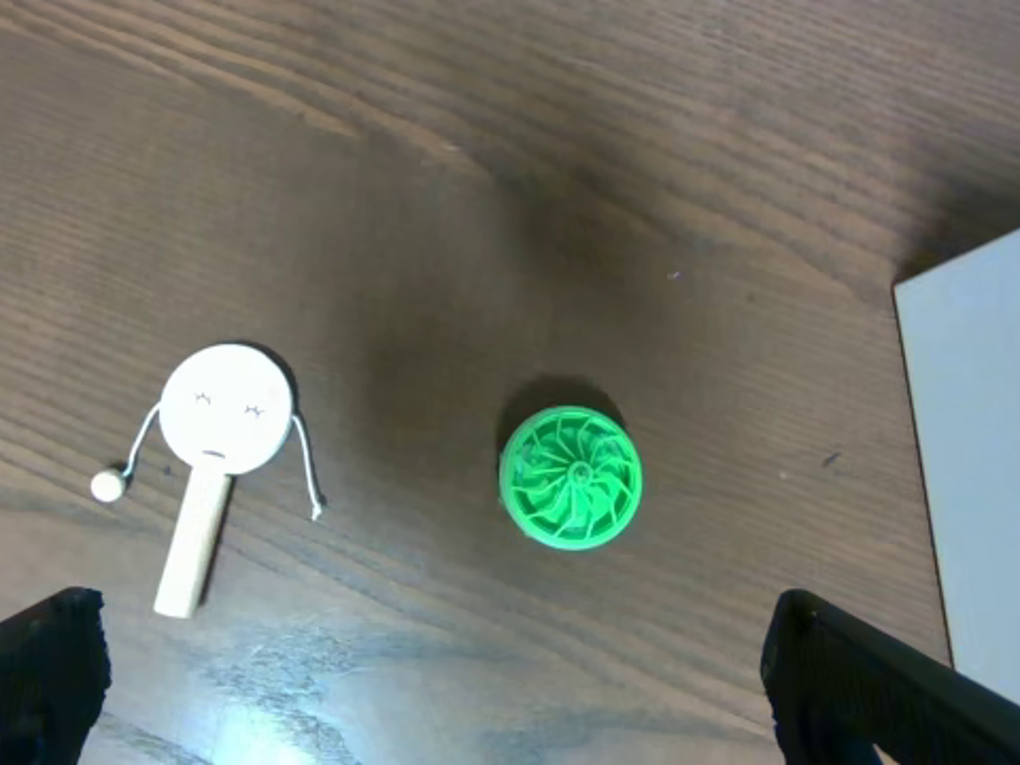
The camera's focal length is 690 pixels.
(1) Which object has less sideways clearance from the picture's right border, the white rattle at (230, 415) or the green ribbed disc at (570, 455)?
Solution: The green ribbed disc
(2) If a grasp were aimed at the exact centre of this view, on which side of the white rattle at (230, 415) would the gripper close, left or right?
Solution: Right
